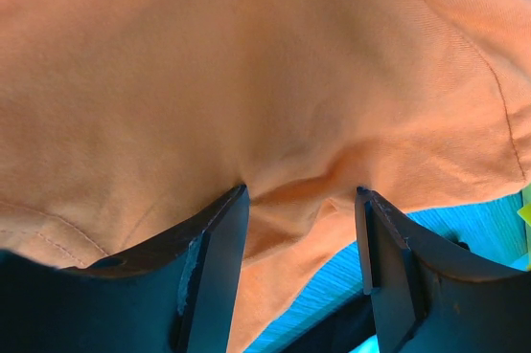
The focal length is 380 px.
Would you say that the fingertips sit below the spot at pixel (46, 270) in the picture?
no
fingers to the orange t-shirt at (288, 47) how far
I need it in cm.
6.0
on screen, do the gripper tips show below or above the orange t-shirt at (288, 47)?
below
